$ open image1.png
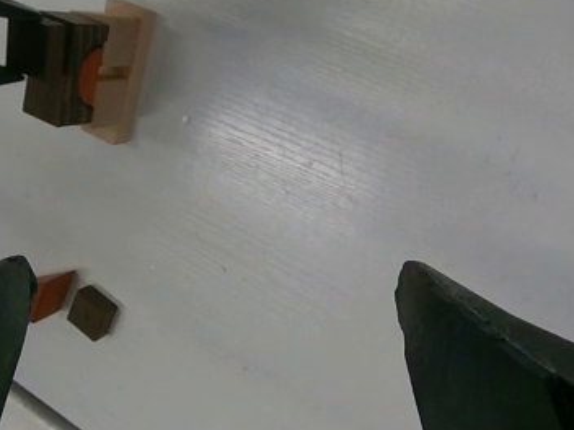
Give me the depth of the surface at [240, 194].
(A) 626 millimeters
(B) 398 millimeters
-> B
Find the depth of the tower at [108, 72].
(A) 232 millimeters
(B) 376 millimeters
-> B
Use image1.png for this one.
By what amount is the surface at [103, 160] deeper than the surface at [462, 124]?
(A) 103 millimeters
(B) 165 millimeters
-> A
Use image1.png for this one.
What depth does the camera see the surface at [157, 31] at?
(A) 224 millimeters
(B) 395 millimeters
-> B
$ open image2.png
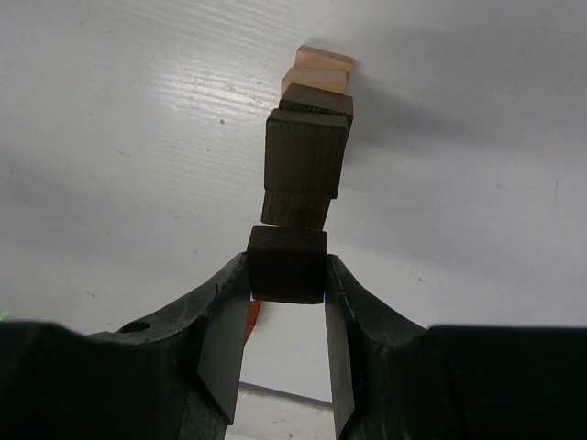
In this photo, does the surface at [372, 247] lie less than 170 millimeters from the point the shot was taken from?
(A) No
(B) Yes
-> A
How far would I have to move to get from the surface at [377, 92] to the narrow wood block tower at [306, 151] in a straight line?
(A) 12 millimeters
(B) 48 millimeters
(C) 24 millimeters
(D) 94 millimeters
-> D
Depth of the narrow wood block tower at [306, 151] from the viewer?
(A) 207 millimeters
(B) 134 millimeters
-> B
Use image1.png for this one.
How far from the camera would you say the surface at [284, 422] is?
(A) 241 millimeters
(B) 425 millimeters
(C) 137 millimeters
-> B
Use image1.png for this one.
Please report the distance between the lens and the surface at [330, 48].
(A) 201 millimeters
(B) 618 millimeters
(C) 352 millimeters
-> C
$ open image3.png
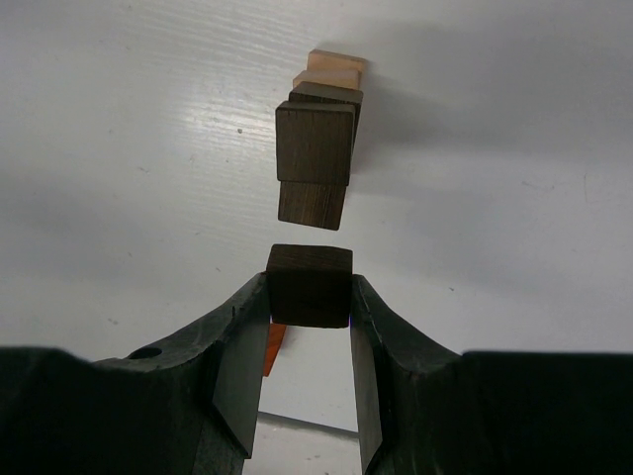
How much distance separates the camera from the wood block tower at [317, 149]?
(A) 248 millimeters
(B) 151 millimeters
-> B
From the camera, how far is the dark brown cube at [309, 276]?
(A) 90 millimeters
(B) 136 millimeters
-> B
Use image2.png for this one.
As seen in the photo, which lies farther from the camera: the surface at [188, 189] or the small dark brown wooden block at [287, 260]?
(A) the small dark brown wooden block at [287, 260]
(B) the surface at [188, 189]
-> B
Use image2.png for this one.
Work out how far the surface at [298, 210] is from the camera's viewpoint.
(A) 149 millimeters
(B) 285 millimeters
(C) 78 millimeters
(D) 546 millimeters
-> A
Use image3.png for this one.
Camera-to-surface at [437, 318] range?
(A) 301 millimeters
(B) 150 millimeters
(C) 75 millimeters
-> A
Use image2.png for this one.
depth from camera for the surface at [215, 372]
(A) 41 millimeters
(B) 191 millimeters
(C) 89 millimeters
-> C
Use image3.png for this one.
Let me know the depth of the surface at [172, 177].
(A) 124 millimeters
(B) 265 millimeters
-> B
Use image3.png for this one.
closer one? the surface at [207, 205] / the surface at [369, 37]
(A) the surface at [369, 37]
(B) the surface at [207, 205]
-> A
